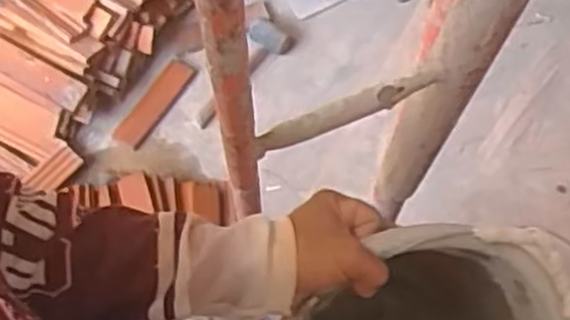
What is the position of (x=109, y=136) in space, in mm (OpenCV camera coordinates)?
(-395, -52, 1693)

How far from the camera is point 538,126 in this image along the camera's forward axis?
5.409 ft

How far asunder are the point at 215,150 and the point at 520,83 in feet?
2.318

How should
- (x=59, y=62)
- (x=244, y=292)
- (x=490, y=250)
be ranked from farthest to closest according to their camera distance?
(x=59, y=62) > (x=490, y=250) > (x=244, y=292)

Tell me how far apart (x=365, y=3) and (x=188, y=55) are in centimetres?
43.8

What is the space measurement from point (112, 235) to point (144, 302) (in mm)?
51

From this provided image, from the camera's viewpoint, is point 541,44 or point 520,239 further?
point 541,44

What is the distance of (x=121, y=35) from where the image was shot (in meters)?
1.605

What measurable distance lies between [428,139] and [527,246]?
11.9 centimetres

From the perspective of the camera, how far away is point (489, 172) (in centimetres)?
158.0

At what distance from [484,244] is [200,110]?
1185 mm

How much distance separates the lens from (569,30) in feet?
5.756

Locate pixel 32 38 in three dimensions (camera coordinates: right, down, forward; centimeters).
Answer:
(-51.5, -24.7, 153.6)

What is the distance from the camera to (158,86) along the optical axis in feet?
5.585

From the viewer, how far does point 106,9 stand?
156.7 cm

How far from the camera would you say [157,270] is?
1.657 ft

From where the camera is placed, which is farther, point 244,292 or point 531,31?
point 531,31

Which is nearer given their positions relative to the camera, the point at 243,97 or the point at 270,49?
the point at 243,97

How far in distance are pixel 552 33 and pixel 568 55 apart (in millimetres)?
65

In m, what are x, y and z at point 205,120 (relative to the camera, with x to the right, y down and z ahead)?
(-0.177, -0.087, 1.664)

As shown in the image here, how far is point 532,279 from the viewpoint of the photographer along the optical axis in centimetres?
57.3

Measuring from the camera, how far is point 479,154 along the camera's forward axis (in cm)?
159.1

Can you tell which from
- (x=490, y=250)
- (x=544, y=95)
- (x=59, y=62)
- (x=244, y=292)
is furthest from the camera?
(x=544, y=95)
